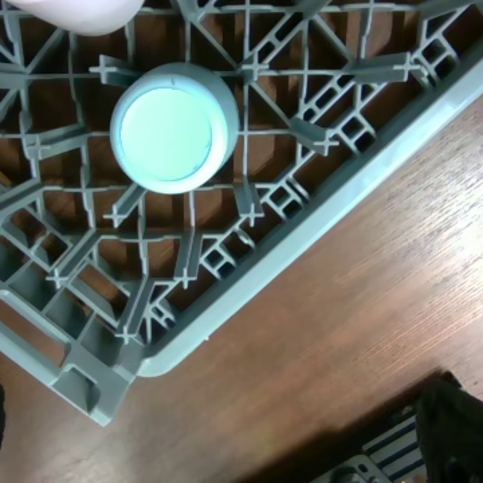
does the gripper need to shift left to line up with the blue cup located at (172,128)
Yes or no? yes
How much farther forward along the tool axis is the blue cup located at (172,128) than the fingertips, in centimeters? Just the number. 14.3
